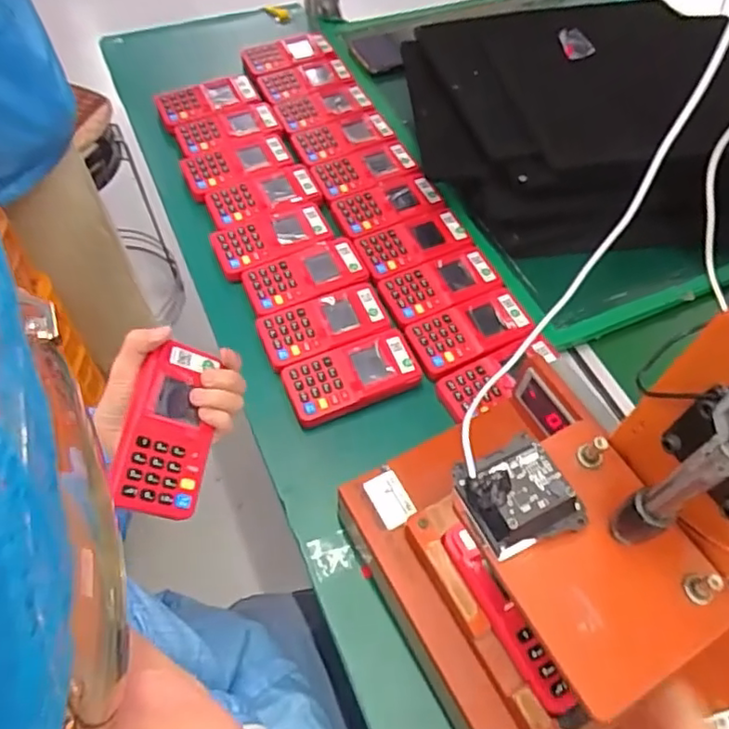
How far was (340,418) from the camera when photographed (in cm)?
56.5

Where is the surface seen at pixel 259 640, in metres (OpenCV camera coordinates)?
(-0.096, 0.253, 0.570)

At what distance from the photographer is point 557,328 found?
1.994 feet

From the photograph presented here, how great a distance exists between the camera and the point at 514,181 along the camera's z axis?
60.6 centimetres

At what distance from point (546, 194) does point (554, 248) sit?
2.64 inches

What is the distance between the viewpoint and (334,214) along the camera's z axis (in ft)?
2.204

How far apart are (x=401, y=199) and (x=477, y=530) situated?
1.421 feet

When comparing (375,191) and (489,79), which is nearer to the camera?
(375,191)

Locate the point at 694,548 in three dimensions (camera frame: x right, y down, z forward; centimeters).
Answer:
(18.8, 10.5, 34.7)

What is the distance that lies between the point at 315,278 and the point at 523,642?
1.272 feet

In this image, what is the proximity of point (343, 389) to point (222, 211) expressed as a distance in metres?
0.254

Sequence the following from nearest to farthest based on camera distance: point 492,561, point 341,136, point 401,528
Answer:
point 492,561, point 401,528, point 341,136

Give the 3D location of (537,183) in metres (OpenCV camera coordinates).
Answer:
(0.172, -0.180, 0.601)

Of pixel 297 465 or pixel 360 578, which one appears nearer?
pixel 360 578

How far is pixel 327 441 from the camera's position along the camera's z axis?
22.11 inches

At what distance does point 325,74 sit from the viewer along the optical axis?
0.797 m

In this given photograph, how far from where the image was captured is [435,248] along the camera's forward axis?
65.1cm

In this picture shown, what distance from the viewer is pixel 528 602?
336 mm

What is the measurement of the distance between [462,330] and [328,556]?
248 millimetres

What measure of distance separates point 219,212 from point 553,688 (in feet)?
1.751

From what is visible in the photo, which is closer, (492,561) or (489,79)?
(492,561)

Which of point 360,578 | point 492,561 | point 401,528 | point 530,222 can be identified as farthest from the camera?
point 530,222

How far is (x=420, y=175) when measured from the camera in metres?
0.700
